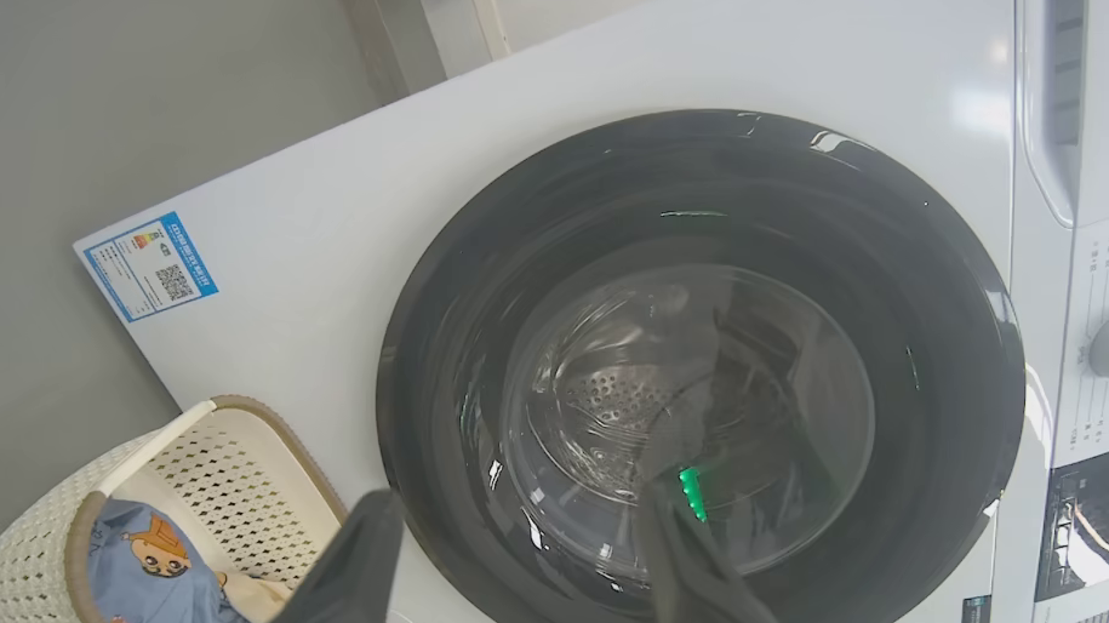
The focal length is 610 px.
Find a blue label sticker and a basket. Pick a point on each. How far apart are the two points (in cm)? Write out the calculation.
Blue label sticker: pixel (152, 269), depth ≈ 46.7 cm
Basket: pixel (222, 469), depth ≈ 51.2 cm
Offset in the image plane ≈ 16.6 cm
Depth offset = 51.2 − 46.7 = 4.5 cm
Distance = √(offset in the image plane² + depth offset²) = √(16.6² + 4.5²) = 17.2 cm
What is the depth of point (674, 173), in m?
0.356
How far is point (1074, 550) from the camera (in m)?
0.479
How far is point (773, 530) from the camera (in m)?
0.508
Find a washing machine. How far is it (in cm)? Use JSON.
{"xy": [658, 243], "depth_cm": 39.2}
